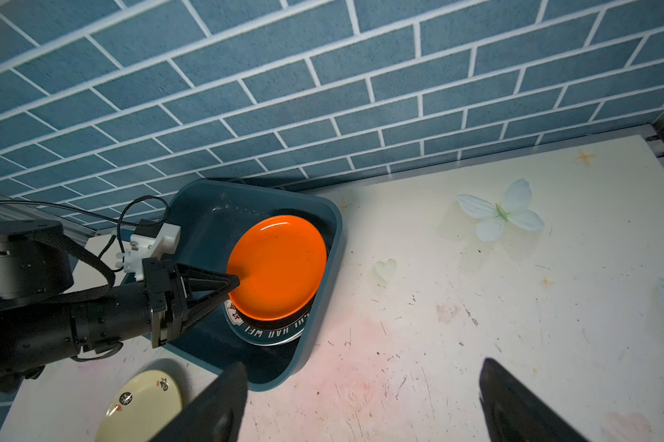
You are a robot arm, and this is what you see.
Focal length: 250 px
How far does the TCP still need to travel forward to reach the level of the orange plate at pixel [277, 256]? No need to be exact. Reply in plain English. 265mm or so.
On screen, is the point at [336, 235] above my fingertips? Yes.
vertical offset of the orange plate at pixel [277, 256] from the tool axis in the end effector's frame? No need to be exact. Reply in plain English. You'd move 122mm down.
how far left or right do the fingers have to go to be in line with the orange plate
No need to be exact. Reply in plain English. Maybe 125mm to the left.
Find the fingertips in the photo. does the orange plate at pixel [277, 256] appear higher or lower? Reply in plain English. In the photo, the orange plate at pixel [277, 256] appears higher than the fingertips.
